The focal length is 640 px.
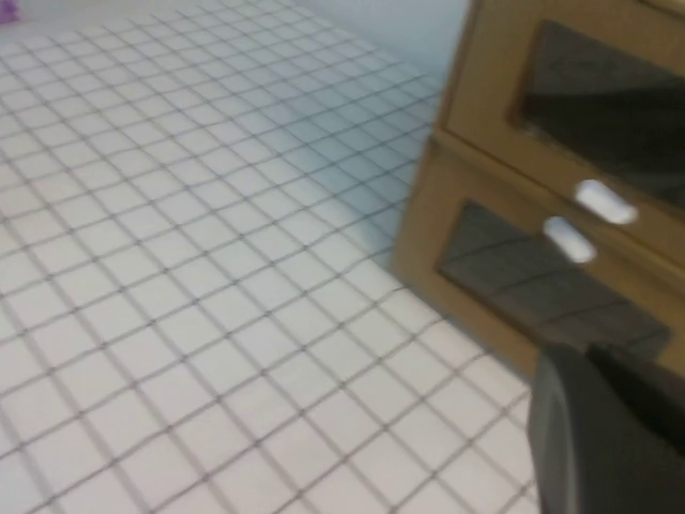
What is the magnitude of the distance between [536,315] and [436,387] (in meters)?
0.094

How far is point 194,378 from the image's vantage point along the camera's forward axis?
48.4 cm

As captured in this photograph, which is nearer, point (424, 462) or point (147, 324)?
point (424, 462)

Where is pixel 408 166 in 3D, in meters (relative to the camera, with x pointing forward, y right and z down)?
(0.739, 0.085, -0.112)

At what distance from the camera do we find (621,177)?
1.351 feet

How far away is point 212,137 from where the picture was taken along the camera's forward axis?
2.452 ft

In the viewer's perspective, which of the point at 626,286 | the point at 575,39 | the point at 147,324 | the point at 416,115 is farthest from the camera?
the point at 416,115

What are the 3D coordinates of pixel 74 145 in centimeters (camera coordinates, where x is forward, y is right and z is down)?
(70.6, -28.1, -12.9)

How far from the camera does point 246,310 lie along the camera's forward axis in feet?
1.780

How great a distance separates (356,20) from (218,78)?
0.967ft

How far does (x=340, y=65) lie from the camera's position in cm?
92.8

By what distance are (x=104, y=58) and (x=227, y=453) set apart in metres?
0.636

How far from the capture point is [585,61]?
0.401 m

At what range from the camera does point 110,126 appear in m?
0.742

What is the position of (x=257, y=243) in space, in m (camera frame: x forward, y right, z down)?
(0.610, -0.072, -0.020)

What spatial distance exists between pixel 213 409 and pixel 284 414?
51 millimetres

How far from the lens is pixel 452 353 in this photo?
528 mm

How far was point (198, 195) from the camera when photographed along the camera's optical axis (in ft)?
2.162

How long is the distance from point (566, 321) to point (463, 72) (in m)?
0.196

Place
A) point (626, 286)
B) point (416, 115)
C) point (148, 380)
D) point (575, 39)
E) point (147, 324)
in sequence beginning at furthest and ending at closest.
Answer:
point (416, 115) → point (147, 324) → point (148, 380) → point (626, 286) → point (575, 39)

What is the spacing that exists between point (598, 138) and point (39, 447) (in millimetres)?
414

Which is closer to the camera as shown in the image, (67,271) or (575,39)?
(575,39)
